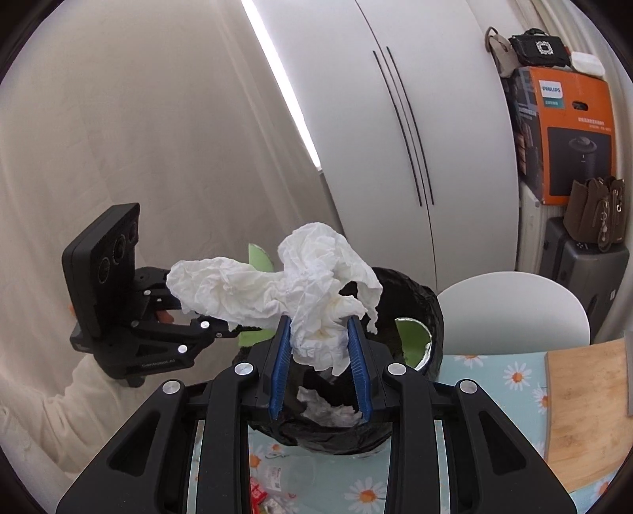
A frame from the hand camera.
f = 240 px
measured distance the crumpled white tissue near [312, 285] to the spot at pixel [238, 155]: 79.4 cm
nearer to lens (the white chair near [514, 312] / the spot at pixel [238, 155]): the white chair near [514, 312]
depth at the crumpled white tissue near [312, 285]: 11.8 cm
farther from camera (the spot at pixel [489, 248] vs the spot at pixel [344, 437]): the spot at pixel [489, 248]
